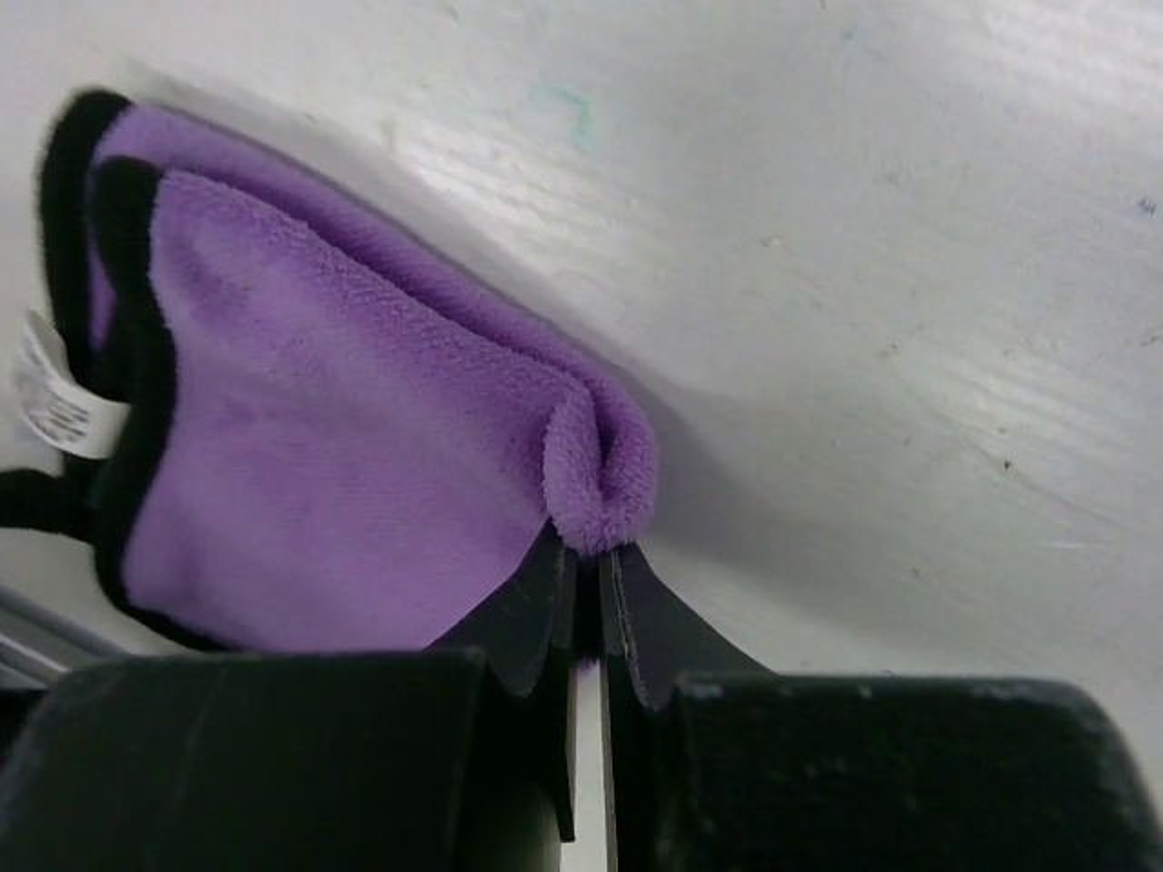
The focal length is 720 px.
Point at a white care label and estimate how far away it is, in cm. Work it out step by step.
Pixel: (79, 422)
Edge pixels: (17, 351), (112, 451)
Size in pixels = sqrt((112 - 17)^2 + (451 - 351)^2) = 138 px
True size ≈ 3.7 cm
Depth = focal length * true size / size in pixels = 720 * 3.7 / 138 = 19.3 cm
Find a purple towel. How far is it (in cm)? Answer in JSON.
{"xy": [357, 435], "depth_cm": 16.3}
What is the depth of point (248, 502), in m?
0.18
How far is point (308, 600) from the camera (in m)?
0.20
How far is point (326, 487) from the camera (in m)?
0.17
